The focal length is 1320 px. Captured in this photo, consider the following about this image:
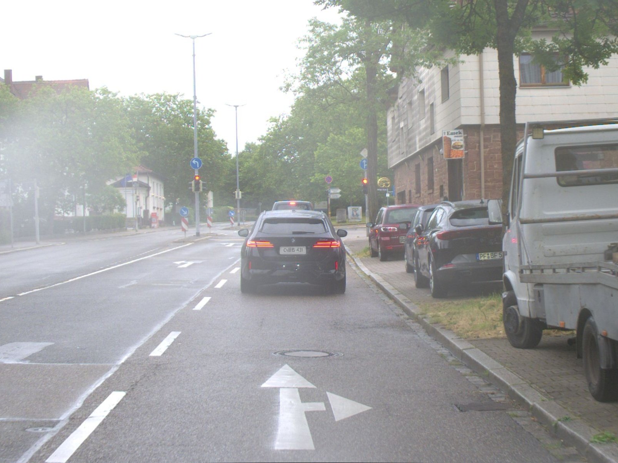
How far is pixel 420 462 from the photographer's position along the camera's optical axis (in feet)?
26.2

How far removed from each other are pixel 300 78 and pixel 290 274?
21.2 meters

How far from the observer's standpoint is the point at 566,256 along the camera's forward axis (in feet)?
40.4

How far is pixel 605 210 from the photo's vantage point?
12.3 m

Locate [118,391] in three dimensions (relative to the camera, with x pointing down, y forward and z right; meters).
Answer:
(1.30, 10.81, -1.56)

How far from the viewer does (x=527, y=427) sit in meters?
9.23

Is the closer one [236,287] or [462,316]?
[462,316]

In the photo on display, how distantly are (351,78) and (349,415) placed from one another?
33.2 metres

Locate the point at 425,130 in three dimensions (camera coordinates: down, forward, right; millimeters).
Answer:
(-3986, 52336, 4594)

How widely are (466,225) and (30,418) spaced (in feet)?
38.4

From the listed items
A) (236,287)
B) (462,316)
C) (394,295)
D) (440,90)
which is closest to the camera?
(462,316)

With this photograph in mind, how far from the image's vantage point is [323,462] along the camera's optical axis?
26.2 ft

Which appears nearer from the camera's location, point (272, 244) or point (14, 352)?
point (14, 352)

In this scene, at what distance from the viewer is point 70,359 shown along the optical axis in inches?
516

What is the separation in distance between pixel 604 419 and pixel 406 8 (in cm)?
997

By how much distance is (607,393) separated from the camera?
957 centimetres

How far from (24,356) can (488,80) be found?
28.8 m

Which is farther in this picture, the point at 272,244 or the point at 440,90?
the point at 440,90

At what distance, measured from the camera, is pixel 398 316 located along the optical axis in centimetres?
1839

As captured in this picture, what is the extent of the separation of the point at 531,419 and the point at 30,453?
12.3 ft

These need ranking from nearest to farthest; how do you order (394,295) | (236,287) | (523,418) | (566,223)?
(523,418) < (566,223) < (394,295) < (236,287)

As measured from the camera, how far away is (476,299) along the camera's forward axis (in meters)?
19.8

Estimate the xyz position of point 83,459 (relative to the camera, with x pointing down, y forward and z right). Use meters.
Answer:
(1.37, 7.99, -1.36)
